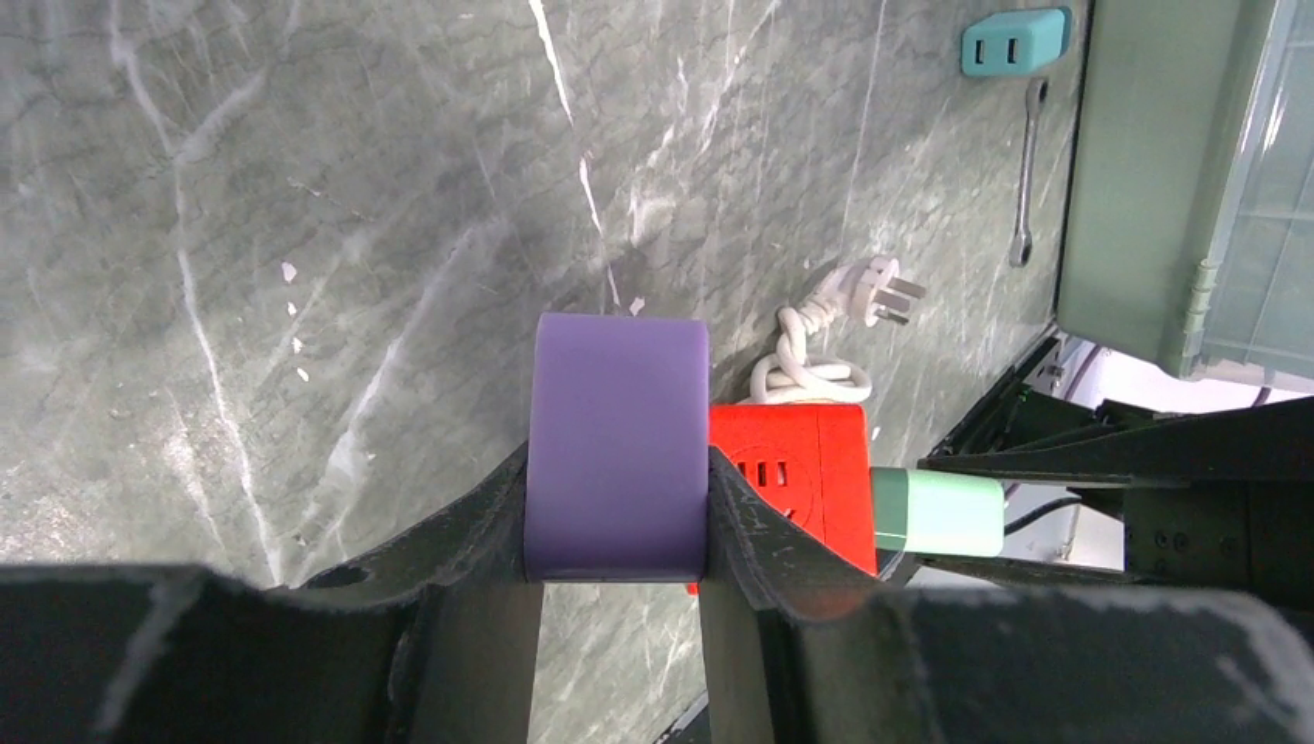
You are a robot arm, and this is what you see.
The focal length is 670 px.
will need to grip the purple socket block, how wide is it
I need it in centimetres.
My estimate is 3.2 cm.
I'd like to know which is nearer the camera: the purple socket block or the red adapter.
The purple socket block is nearer the lens.
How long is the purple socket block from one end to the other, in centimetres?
Maybe 4.7 cm.
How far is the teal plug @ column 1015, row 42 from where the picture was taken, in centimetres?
Around 35.3 cm.
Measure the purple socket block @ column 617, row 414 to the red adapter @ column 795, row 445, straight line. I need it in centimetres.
About 10.7 cm apart.
